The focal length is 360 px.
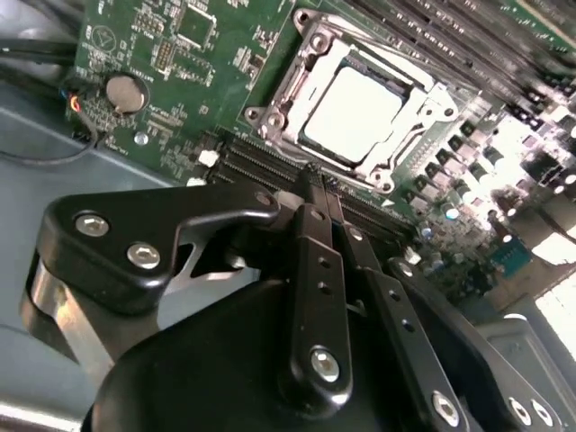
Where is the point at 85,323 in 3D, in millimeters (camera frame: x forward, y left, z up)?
(66, 38, -20)

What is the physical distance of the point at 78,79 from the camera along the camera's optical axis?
0.635ft

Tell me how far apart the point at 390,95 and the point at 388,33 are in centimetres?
3.0

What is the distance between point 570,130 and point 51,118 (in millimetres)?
299

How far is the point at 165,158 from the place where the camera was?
22.0 centimetres

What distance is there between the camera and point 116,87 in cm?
19.1

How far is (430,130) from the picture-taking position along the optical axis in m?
0.204

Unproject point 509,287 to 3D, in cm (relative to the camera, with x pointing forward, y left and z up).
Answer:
(24.6, -15.5, -5.1)

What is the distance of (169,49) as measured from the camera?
18.4 centimetres

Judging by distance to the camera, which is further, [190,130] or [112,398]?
[190,130]

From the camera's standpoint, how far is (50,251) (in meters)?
0.069

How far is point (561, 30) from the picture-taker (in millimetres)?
144

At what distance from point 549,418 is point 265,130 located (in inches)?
6.72

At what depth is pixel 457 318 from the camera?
0.101 m

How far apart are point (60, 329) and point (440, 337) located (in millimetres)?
94

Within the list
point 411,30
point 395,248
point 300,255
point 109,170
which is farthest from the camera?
point 395,248

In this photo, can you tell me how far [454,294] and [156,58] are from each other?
0.862ft

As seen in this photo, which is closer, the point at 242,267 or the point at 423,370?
the point at 423,370

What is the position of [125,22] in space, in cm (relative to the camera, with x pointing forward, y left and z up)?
(17.8, 8.1, 9.6)

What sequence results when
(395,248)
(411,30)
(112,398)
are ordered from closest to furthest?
(112,398) < (411,30) < (395,248)

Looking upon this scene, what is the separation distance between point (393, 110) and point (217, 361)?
0.167 m

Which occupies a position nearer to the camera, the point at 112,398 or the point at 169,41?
the point at 112,398

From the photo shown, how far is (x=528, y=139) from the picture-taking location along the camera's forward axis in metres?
0.205
